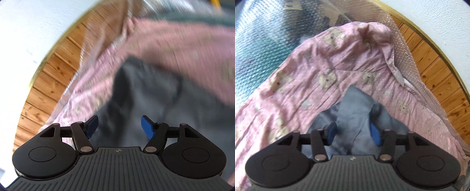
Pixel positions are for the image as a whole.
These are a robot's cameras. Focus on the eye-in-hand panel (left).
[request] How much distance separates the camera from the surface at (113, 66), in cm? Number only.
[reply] 35.5
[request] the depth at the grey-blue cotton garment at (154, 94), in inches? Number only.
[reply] 8.5
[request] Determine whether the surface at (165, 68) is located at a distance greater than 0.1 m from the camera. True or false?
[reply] true
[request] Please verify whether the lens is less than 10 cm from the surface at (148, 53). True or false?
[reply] false
